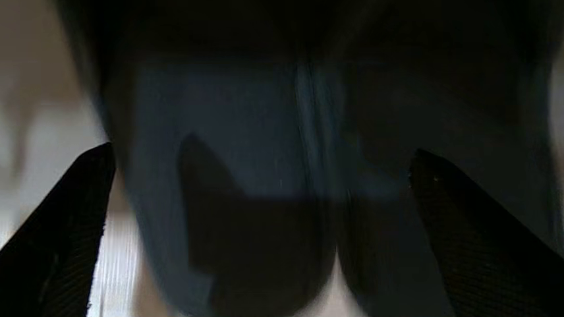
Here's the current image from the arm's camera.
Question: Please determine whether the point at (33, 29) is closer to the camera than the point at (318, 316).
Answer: Yes.

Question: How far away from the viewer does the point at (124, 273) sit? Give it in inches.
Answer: Depth: 9.7 inches.

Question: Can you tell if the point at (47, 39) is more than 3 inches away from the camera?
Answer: Yes.

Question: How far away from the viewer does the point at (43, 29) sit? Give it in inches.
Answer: The depth is 7.0 inches.

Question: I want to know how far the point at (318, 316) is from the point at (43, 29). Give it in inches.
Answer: That's roughly 8.3 inches.

